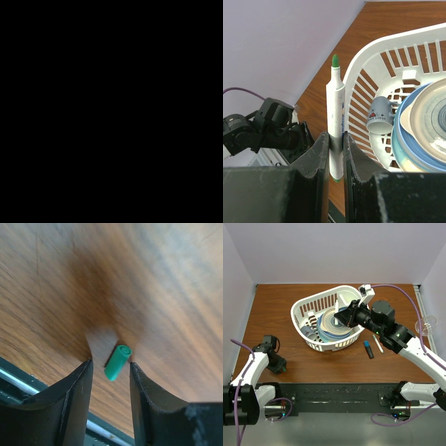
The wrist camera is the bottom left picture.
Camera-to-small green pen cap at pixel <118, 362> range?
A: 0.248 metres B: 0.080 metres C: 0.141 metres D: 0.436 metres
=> C
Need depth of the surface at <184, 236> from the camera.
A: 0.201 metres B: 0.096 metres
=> B
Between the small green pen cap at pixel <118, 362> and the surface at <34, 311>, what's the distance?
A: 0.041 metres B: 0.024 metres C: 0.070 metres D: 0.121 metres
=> C
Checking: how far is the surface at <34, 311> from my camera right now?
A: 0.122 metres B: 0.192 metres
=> A
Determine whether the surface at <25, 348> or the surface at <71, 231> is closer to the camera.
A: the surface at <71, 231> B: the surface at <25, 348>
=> A
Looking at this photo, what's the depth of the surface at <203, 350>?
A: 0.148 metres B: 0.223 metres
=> A
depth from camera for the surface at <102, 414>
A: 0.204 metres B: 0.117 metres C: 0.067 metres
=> A
